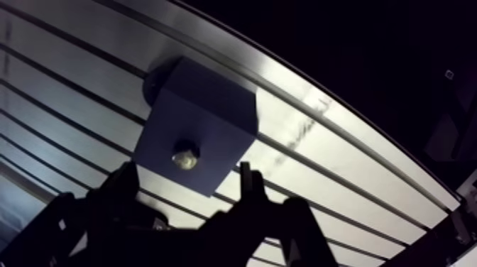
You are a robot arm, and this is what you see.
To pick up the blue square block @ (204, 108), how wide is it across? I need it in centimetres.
7.3 cm.
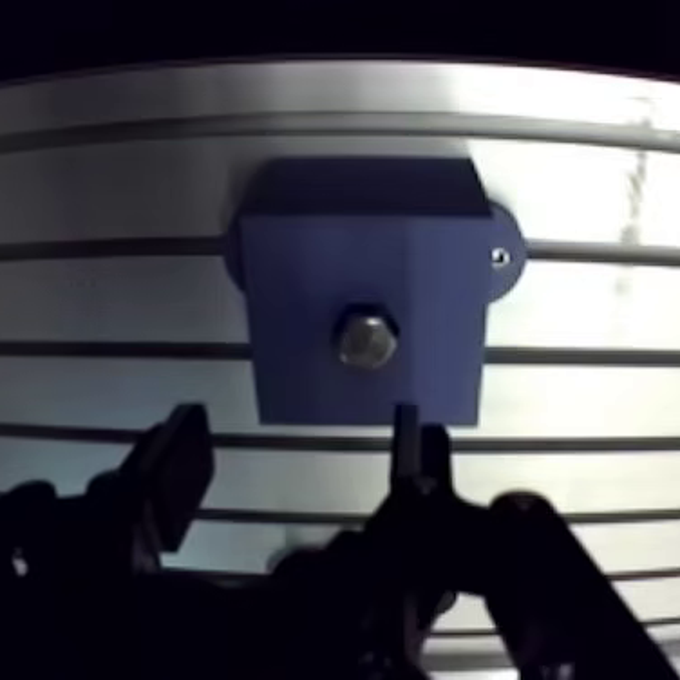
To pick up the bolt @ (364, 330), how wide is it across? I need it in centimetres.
1.8 cm.
